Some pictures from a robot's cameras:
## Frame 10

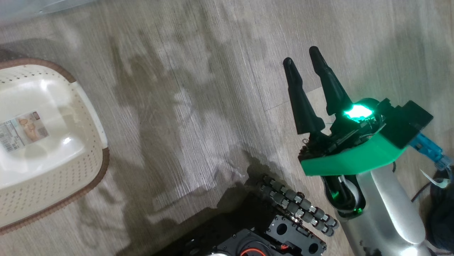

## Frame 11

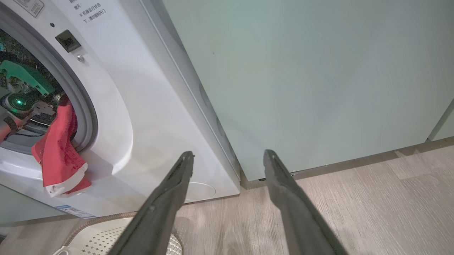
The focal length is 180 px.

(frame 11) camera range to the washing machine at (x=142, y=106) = 259 mm
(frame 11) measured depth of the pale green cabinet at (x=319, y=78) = 244 mm
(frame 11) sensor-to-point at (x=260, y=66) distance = 227 mm
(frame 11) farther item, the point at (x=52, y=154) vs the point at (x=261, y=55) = the point at (x=52, y=154)
